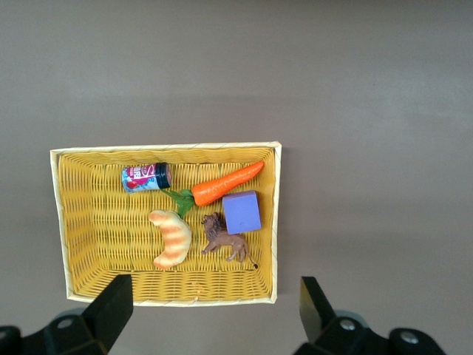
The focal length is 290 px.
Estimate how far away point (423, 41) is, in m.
0.508
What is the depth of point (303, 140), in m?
0.534
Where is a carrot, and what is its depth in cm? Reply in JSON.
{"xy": [205, 192], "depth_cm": 50.4}
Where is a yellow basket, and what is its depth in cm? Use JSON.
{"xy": [109, 237], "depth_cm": 55.5}
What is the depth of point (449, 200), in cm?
54.2
